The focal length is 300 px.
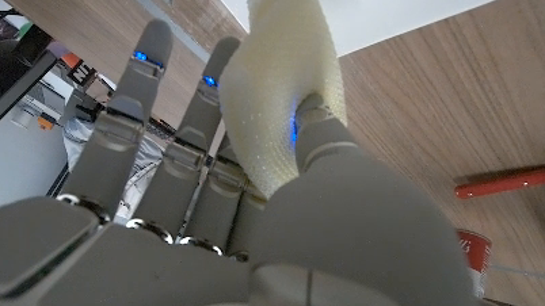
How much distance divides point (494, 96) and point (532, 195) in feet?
0.492

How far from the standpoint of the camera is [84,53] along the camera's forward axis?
1.511ft

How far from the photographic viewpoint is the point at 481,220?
41.1cm

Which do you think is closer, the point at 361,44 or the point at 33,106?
the point at 361,44

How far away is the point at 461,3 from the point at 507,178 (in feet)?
0.685

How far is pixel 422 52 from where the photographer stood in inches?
9.47

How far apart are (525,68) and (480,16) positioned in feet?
0.170

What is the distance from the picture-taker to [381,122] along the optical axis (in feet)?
1.067

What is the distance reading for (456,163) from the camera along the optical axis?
33.6 cm

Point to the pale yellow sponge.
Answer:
[282,73]

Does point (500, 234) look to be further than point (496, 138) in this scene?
Yes

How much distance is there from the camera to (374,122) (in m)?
0.329

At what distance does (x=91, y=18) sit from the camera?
37.4 centimetres

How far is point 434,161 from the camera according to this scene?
0.348m

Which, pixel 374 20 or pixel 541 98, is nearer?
pixel 374 20

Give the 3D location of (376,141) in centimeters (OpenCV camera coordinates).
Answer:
(11.8, -1.1, 35.7)

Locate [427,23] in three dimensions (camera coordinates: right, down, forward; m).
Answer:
(0.096, -0.074, 0.201)

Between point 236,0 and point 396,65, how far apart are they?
0.452 ft
